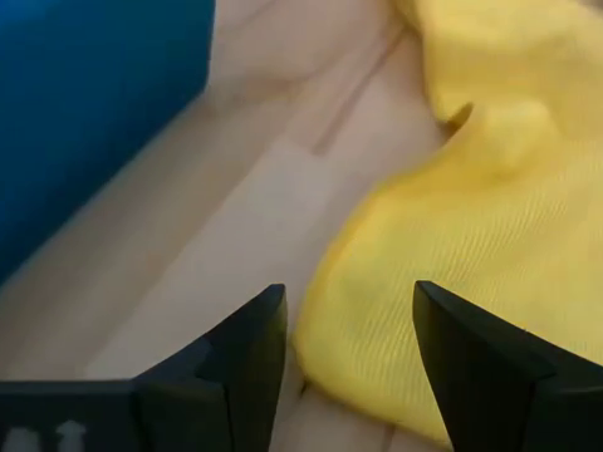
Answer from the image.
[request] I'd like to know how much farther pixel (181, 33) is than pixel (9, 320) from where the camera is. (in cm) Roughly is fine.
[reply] 3
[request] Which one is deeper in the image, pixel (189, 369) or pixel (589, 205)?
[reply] pixel (589, 205)
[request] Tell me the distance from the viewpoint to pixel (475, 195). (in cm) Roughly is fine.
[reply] 15
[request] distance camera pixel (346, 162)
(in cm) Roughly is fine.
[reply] 16
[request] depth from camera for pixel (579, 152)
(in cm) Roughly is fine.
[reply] 17
